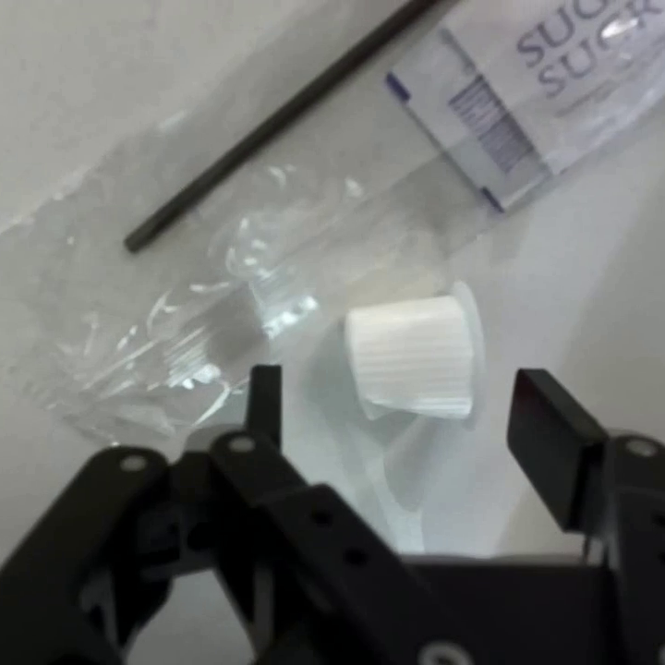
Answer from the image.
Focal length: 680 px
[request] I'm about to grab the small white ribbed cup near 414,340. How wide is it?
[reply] 2.9 cm
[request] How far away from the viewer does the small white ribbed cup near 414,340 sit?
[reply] 14.9 cm
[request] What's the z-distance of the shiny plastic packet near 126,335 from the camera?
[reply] 15.8 cm
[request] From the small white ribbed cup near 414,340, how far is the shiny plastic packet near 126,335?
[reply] 6.6 cm
